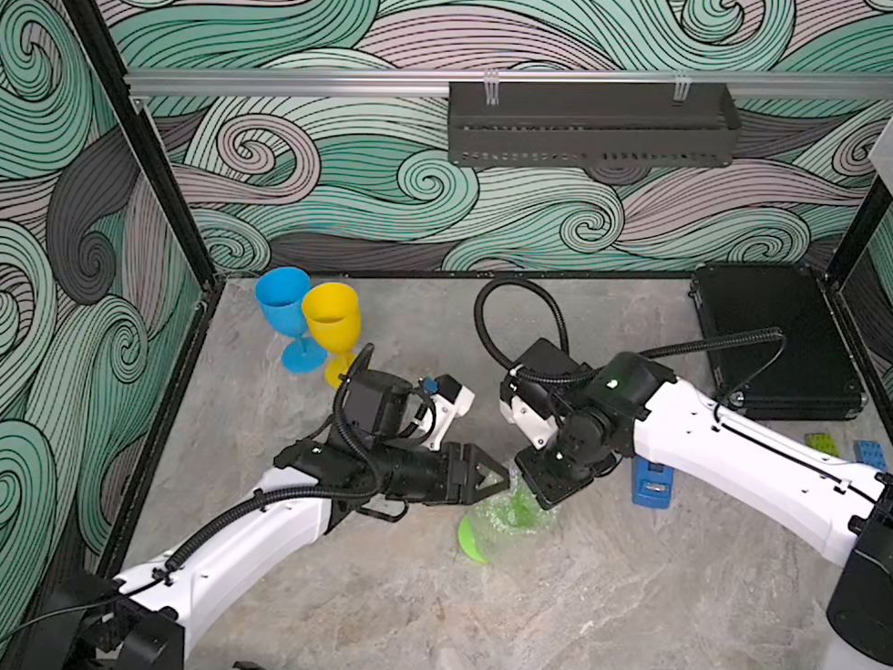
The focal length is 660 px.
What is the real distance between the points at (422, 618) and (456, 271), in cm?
64.3
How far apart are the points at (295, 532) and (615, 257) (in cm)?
85.8
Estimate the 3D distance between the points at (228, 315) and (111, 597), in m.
0.803
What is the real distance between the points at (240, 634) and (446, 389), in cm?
41.2
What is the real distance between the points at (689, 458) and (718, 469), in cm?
2.5
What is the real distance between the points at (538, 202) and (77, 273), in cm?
71.9
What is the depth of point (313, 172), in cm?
111.9
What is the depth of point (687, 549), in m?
0.904
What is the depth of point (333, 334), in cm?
98.7
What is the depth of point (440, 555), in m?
0.896
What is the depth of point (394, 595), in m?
0.864
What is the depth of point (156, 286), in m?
1.110
